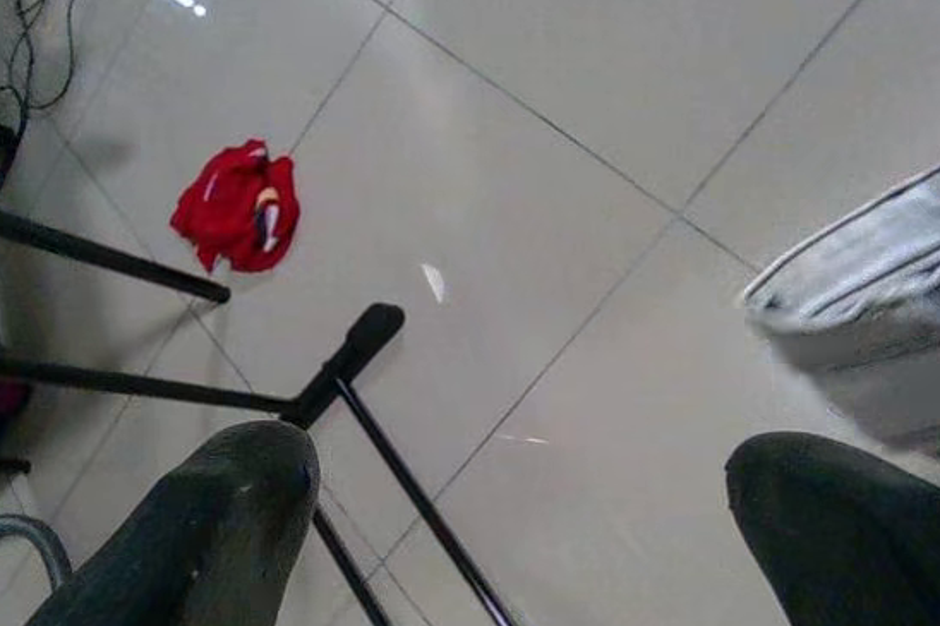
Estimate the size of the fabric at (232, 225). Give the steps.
True span ≈ 21.9 cm
Edge pixels: (201, 264), (287, 158)
Span in the image = √((287 - 201)² + (264 - 158)²) = 136 px
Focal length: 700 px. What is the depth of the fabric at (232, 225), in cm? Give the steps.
Distance from the camera = focal length · true span / span in the image = 700 · 21.9 / 136 = 112.7 cm
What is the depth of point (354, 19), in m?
1.023
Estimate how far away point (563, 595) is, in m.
0.807
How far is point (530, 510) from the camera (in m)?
0.834
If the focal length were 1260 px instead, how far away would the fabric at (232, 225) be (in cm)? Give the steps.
Distance from the camera = focal length · true span / span in the image = 1260 · 21.9 / 136 = 202.9 cm
